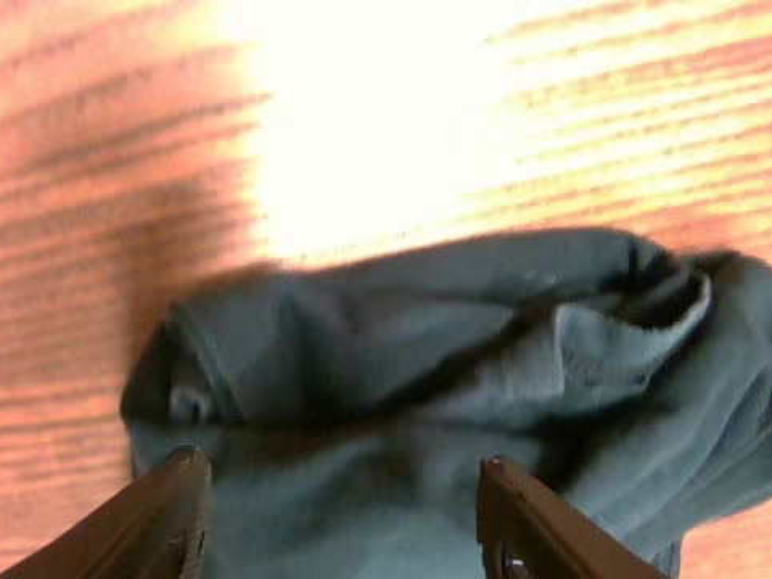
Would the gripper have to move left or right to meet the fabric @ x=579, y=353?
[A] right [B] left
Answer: A
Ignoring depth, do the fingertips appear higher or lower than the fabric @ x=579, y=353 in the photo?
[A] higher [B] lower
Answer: B
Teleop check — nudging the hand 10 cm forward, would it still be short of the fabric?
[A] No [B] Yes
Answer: A
